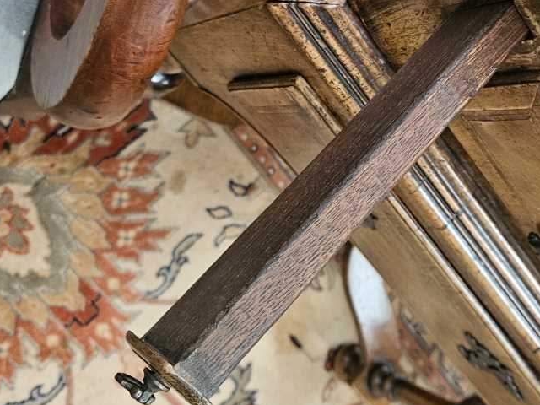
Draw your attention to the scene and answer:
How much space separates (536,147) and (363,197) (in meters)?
0.25

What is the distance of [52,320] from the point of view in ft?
5.32

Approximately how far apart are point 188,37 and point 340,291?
106cm

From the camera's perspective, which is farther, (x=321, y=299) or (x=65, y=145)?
(x=321, y=299)

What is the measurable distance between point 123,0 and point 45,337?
1145 millimetres

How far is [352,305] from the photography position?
1952 mm

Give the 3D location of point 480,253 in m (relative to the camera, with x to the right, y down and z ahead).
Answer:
(0.26, 0.06, 0.90)

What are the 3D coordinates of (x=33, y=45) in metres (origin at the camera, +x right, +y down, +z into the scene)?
(-0.29, -0.19, 0.93)

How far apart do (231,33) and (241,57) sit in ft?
0.16

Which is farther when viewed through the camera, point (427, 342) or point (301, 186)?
point (427, 342)

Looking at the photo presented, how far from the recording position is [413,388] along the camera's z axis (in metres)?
1.87

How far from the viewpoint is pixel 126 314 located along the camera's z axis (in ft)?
5.54

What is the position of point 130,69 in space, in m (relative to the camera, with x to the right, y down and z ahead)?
(-0.12, -0.12, 0.67)

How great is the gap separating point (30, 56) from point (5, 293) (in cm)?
75

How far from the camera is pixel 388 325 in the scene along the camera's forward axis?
2016 mm

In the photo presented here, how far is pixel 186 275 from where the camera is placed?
1749 mm

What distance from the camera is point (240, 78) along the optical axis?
1.08 meters

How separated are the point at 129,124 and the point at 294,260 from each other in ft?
4.02

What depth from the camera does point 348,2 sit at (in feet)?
2.59

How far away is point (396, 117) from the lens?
0.60 metres

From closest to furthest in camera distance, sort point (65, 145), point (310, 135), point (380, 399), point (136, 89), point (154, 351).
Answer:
point (154, 351) → point (136, 89) → point (310, 135) → point (65, 145) → point (380, 399)

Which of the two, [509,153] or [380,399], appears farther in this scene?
[380,399]

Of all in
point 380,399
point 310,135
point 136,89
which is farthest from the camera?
point 380,399
